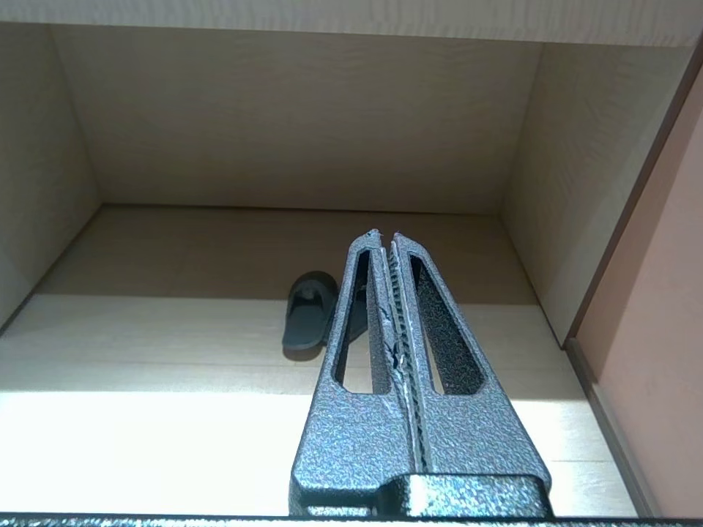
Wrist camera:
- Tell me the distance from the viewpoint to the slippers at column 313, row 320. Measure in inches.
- That's 38.5 in.
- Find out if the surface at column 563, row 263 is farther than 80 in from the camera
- no
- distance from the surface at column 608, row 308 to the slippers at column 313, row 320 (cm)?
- Roughly 55.3 cm in a straight line.
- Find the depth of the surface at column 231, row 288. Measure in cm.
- Maybe 109.2 cm.
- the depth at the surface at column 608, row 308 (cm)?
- It's roughly 82.9 cm from the lens.
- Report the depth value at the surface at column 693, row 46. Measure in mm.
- About 609 mm.
